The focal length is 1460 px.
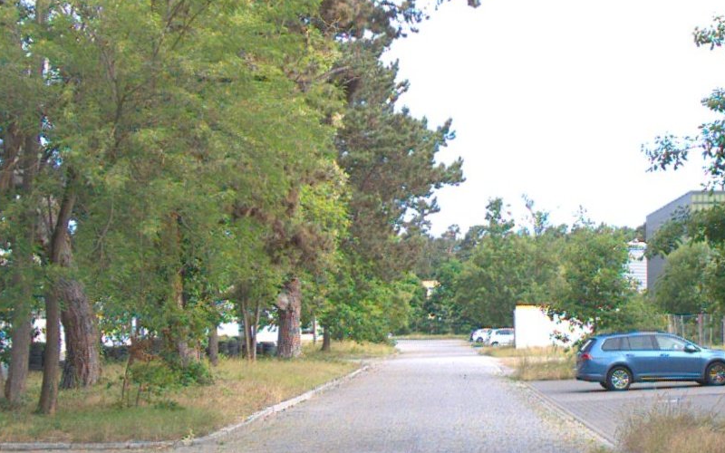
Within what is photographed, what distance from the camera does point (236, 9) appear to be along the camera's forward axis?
2049cm

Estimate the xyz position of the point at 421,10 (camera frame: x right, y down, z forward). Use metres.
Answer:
(1.44, -4.94, 35.60)

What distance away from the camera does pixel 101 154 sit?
68.6 feet

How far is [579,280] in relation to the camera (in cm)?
5106

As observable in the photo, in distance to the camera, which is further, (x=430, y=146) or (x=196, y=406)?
(x=430, y=146)

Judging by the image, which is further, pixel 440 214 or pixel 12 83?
pixel 440 214

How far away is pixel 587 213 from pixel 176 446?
30880 mm

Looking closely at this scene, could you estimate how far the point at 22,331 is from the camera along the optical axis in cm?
2393

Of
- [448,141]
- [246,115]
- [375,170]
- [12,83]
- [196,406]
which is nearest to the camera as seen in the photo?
[246,115]

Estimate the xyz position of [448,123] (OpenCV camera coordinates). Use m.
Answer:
(3.54, -4.00, 60.25)

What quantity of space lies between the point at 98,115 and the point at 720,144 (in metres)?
7.94

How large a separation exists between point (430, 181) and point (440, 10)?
79.4 ft

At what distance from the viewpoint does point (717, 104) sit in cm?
1737

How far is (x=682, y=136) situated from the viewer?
18377 mm

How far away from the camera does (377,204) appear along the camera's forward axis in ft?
174

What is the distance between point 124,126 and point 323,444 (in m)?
5.34

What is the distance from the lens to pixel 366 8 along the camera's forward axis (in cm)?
3372

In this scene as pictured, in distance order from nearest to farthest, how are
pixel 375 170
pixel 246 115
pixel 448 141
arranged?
pixel 246 115 → pixel 375 170 → pixel 448 141

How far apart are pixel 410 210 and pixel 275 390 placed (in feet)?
99.1

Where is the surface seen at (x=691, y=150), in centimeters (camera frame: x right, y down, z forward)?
(417, -92, 1845)

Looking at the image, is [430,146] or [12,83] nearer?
[12,83]

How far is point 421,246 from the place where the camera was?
67686mm

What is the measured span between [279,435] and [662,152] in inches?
316
